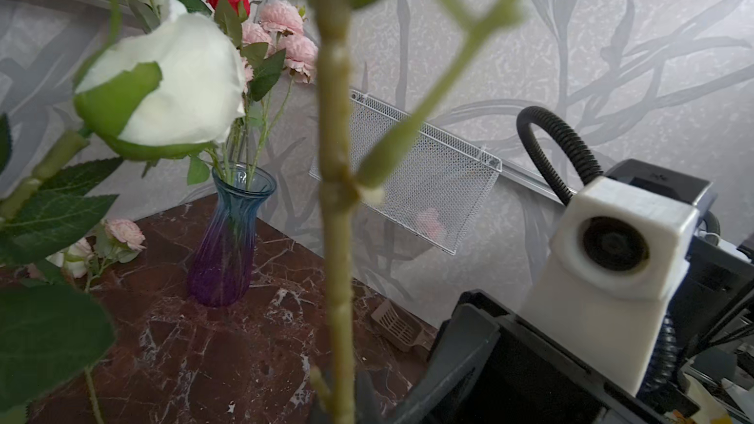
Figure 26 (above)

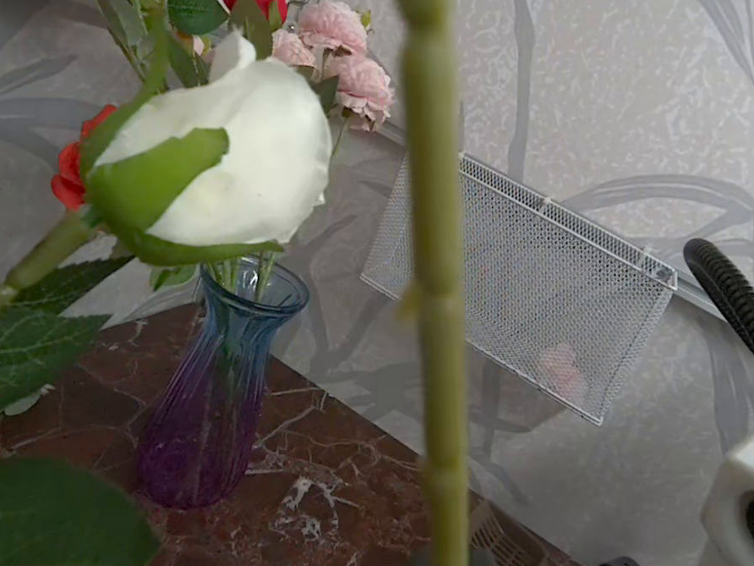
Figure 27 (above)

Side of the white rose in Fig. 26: left.
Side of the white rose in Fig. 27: left.
